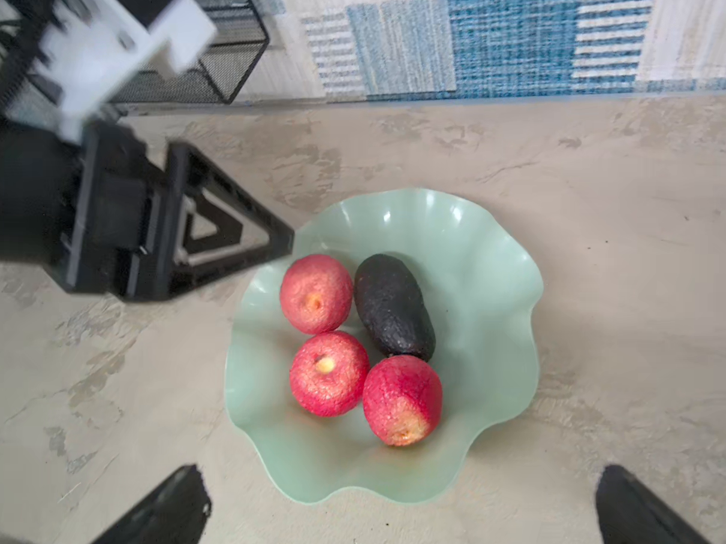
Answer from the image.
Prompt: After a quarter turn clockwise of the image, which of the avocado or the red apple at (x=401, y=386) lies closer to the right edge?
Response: the avocado

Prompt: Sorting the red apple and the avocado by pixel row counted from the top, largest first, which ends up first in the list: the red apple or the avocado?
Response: the red apple

